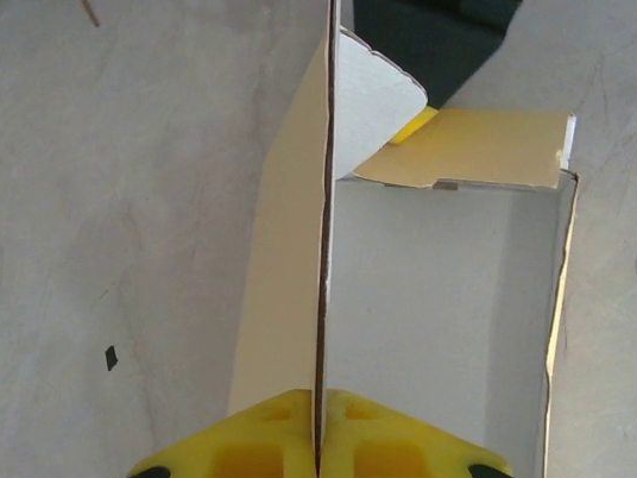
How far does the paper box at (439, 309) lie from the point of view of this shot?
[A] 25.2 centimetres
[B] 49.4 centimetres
[A]
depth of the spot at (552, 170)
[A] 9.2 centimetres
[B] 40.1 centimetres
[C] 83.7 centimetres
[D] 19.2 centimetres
[D]
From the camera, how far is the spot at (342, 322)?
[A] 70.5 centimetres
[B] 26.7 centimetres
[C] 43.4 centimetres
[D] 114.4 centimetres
[B]
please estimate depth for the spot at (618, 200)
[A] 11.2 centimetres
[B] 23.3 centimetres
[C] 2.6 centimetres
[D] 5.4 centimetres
[B]
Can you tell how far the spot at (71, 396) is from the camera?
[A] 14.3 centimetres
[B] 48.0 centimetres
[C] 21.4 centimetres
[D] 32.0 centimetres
[D]
